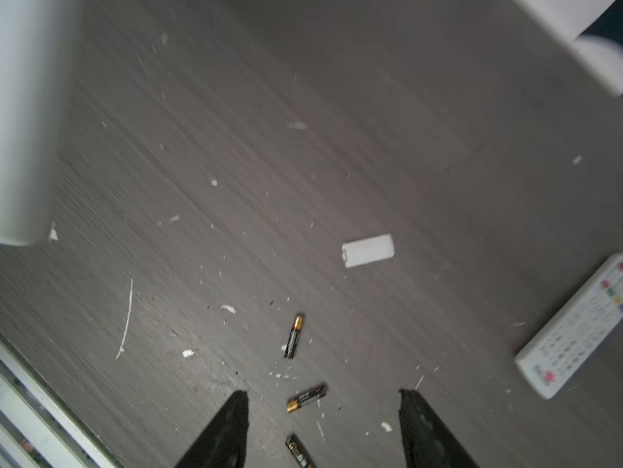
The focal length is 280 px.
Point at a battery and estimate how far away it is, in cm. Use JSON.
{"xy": [315, 393], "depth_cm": 30.7}
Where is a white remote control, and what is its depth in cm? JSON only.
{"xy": [549, 359], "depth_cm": 31.2}
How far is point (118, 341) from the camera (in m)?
0.306
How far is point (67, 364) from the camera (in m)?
0.300
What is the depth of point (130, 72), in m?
0.337
